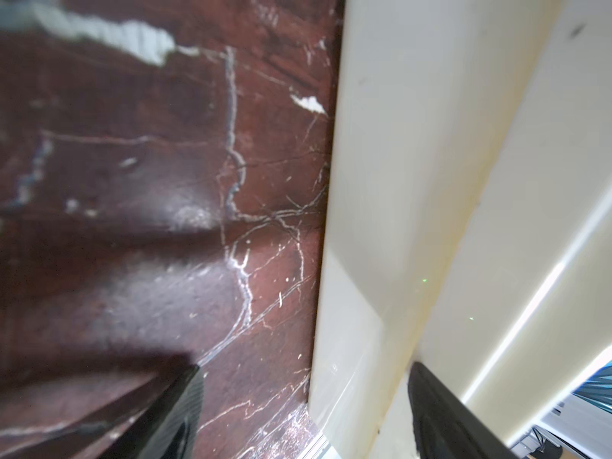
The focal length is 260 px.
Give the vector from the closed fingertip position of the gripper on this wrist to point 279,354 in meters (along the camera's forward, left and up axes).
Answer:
(0.047, 0.014, -0.014)

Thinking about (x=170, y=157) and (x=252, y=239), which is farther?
(x=252, y=239)

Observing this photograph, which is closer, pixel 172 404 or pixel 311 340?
pixel 172 404

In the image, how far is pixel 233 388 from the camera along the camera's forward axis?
0.123 m

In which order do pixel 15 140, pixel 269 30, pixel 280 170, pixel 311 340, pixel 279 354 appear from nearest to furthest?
pixel 15 140, pixel 269 30, pixel 280 170, pixel 279 354, pixel 311 340

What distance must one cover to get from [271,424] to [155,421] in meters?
0.132

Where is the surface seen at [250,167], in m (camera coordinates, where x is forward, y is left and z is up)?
(0.079, 0.017, 0.018)

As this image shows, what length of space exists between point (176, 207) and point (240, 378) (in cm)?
9.1

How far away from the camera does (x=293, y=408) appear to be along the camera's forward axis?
193 millimetres

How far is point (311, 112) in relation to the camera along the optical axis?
88 mm

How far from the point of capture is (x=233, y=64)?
2.50 inches

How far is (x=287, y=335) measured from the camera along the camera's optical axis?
0.140 meters

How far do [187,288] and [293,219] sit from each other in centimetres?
4.5

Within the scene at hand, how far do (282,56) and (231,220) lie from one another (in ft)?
0.156

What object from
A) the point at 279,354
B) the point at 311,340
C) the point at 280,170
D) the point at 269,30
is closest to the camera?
the point at 269,30

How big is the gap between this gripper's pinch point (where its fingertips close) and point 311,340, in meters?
0.072

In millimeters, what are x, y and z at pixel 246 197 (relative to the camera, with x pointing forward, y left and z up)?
(83, 19, 10)

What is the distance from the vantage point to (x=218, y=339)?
0.332 ft

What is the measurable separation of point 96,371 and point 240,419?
94 millimetres

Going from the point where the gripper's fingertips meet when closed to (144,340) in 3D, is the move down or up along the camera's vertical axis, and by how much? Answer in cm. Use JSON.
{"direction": "up", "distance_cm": 1.9}

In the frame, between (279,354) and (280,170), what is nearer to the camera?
(280,170)

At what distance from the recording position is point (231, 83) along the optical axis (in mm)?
65

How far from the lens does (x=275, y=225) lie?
0.098 m

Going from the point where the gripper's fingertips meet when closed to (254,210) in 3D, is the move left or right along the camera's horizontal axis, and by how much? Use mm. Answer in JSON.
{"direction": "left", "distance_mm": 17}

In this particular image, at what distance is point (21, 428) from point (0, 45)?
79 mm

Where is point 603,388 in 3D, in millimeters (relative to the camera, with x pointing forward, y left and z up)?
(582, -668, -334)

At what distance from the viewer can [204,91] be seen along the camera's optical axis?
61 millimetres
